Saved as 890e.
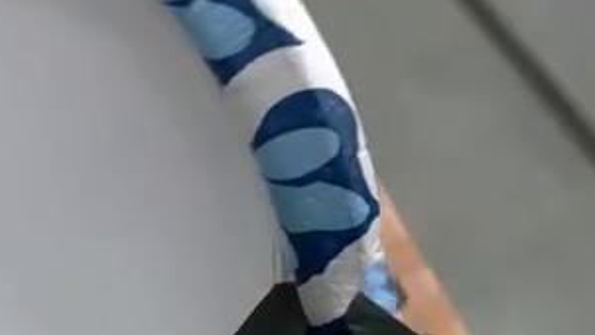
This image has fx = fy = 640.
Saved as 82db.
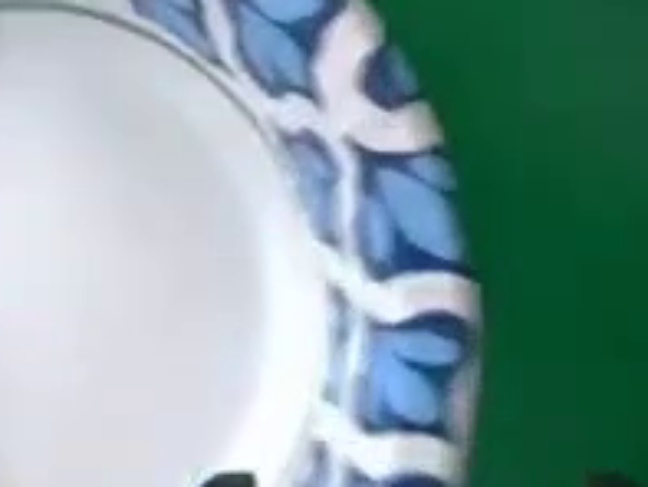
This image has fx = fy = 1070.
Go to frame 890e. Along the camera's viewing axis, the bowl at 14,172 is 14.7 centimeters out.
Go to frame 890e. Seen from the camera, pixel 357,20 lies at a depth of 171.9 centimeters.
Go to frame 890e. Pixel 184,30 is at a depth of 8.5 centimeters.
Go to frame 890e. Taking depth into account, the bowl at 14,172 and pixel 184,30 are 8.3 centimeters apart.
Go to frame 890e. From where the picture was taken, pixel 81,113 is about 13.6 centimeters away.
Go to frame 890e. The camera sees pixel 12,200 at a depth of 15.0 centimeters.
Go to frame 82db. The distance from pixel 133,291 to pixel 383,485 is 7.1 centimeters.
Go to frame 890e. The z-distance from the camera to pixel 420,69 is 165.4 centimeters.
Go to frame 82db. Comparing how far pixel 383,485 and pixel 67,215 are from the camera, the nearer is pixel 383,485.
